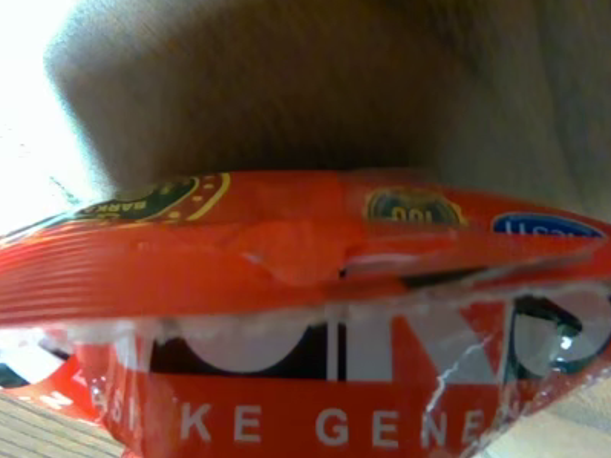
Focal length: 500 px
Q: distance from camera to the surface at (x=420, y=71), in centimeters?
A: 8.1 cm.
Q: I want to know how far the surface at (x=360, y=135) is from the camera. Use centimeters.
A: 8.8 cm.
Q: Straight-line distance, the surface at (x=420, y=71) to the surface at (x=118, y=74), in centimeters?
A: 4.8 cm.
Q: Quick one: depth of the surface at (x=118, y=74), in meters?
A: 0.077 m.
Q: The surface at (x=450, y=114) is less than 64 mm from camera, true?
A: Nope.
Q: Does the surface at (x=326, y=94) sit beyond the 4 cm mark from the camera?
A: Yep.
